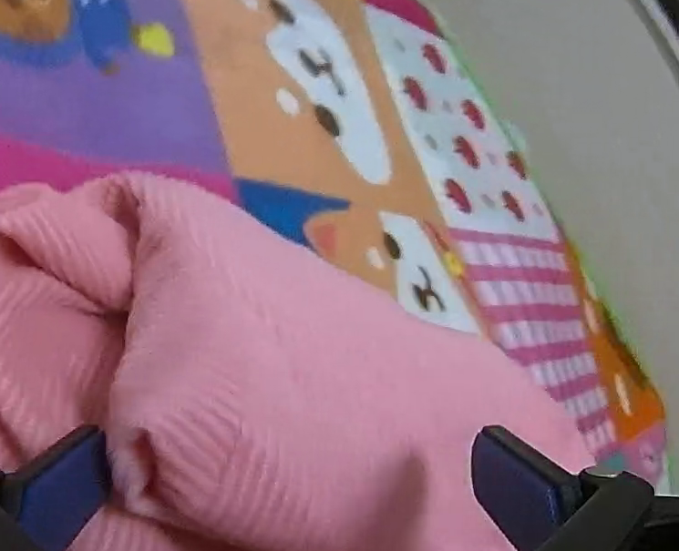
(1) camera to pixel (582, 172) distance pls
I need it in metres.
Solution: 1.472
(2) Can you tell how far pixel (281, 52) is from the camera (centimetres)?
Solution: 37.6
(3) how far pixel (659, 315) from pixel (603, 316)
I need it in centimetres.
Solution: 95.2
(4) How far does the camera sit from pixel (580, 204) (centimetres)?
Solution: 148.0
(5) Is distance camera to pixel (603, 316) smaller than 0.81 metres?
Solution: Yes.
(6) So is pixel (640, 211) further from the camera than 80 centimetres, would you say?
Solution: Yes.
